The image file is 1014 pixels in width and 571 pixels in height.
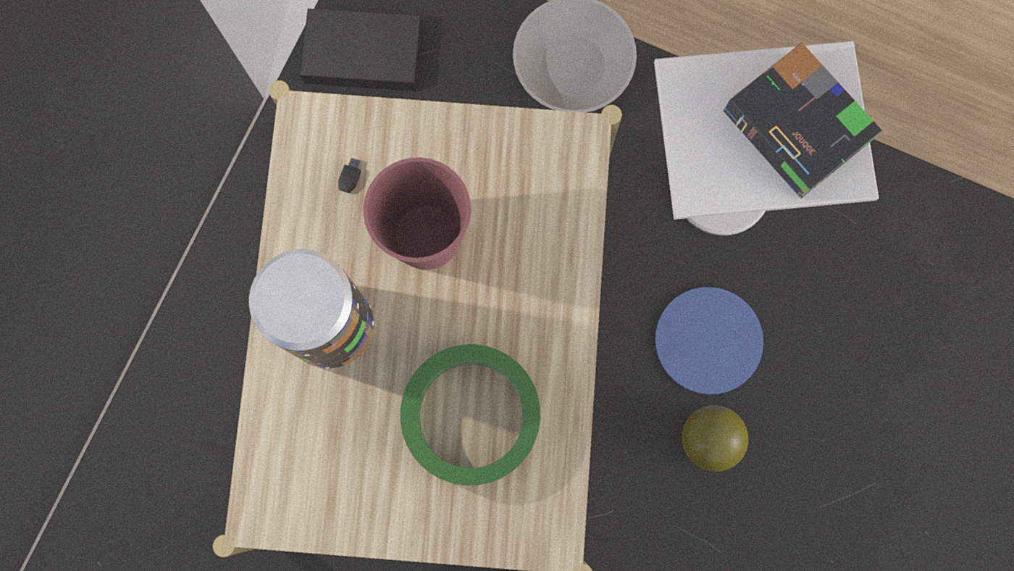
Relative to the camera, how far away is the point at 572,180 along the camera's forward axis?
835 millimetres

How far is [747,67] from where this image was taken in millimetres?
847

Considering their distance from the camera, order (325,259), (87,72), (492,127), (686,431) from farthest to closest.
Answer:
(87,72) > (686,431) > (492,127) > (325,259)

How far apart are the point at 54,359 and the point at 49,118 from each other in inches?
17.67

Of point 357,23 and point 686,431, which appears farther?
point 357,23

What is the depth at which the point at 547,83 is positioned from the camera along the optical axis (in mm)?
1030

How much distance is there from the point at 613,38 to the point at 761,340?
31.3cm

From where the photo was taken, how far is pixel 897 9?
1.168 meters

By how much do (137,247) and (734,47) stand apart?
978mm

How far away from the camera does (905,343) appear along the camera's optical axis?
3.246 ft

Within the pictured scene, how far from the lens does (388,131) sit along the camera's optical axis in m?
0.842

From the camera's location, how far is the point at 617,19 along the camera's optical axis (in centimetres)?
101.2

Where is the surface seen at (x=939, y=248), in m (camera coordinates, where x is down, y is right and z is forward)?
(-0.034, 0.399, 1.005)

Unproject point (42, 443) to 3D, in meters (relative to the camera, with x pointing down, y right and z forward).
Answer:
(0.250, -0.733, 1.720)

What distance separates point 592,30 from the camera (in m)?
1.033

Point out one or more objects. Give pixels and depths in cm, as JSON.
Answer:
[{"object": "box", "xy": [361, 49], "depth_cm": 101.5}, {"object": "cup", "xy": [418, 211], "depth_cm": 82.7}]

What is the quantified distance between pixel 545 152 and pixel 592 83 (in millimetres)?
216
